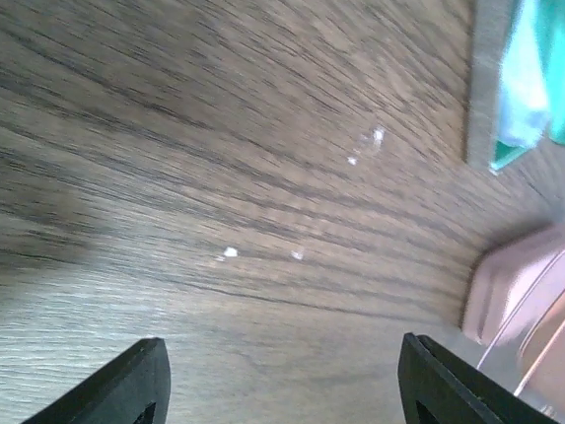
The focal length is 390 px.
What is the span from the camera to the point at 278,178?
0.483ft

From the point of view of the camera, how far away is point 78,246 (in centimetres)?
11.0

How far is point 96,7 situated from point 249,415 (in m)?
0.168

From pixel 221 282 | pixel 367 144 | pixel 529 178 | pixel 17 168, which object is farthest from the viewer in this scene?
pixel 529 178

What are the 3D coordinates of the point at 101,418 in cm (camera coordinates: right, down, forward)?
(-3.0, 3.4, 6.2)

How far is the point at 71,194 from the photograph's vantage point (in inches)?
4.13

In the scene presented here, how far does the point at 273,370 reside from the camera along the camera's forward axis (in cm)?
17.7

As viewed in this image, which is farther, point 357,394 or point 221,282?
point 357,394

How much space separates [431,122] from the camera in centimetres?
19.8

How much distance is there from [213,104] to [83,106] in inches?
1.50

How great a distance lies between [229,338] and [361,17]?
13.7cm

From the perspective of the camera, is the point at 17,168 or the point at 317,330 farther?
the point at 317,330

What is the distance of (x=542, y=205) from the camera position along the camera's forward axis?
0.334m

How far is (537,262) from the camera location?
27.5cm

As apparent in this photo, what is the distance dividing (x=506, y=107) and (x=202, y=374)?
0.198 m

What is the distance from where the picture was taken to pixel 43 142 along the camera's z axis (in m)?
0.098

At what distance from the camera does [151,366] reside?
83 millimetres

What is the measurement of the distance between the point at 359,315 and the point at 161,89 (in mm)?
153

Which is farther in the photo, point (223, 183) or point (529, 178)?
point (529, 178)

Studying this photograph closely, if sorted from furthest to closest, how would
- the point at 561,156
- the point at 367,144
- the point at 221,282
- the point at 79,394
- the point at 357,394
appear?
1. the point at 561,156
2. the point at 357,394
3. the point at 367,144
4. the point at 221,282
5. the point at 79,394

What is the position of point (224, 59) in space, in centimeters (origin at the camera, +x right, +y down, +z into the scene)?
(-1.8, -4.7, 12.1)

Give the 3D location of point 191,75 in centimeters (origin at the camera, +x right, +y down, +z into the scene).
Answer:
(-2.7, -4.1, 11.6)

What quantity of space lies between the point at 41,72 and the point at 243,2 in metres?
0.061
